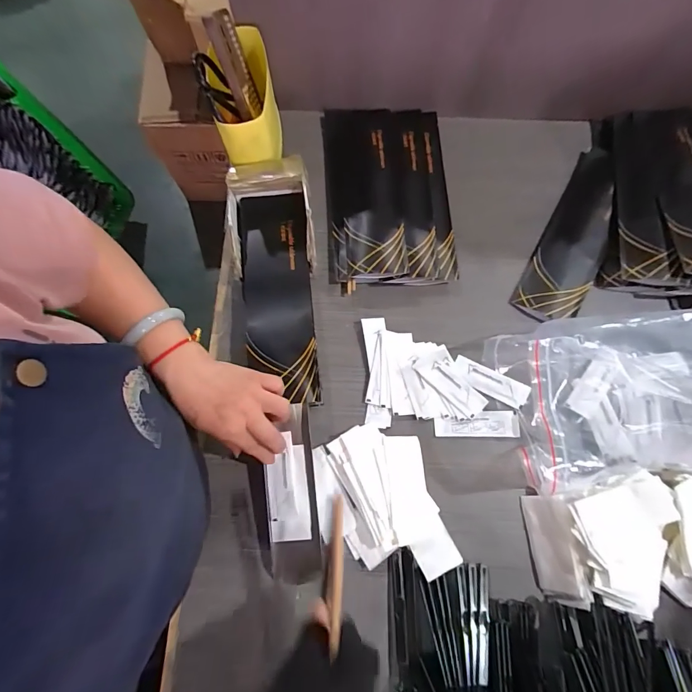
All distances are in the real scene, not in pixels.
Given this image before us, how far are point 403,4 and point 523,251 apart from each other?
337 mm

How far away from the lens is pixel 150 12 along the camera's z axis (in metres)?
0.94

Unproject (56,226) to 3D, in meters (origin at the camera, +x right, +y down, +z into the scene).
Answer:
(-0.227, -0.094, 0.306)

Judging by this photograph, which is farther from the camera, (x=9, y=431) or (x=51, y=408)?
(x=51, y=408)

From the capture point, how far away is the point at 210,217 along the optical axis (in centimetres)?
137.2

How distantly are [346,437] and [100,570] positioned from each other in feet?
0.88

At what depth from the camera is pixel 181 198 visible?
135.5 centimetres

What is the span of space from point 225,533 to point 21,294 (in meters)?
0.31

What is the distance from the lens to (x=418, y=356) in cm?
48.4

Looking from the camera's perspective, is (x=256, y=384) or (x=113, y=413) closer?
(x=113, y=413)

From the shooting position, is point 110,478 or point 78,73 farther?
point 78,73

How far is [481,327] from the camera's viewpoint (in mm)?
502

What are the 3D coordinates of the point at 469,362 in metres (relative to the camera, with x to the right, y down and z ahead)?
(0.153, 0.020, 0.485)

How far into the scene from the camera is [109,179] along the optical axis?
1.18 m

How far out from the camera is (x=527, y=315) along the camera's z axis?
0.50 meters

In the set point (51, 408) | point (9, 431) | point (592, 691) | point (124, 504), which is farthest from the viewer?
point (592, 691)

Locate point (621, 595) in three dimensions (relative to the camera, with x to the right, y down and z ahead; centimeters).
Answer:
(26.4, 23.9, 37.4)

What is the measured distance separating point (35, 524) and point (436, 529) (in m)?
0.36

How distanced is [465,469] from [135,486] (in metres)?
0.34

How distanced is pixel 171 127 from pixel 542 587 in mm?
1241

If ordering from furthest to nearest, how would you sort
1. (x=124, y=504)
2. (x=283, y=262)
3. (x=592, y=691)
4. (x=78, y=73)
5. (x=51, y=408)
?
(x=78, y=73), (x=283, y=262), (x=592, y=691), (x=124, y=504), (x=51, y=408)

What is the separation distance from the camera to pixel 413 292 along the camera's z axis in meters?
0.52

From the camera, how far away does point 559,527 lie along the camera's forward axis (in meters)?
0.41
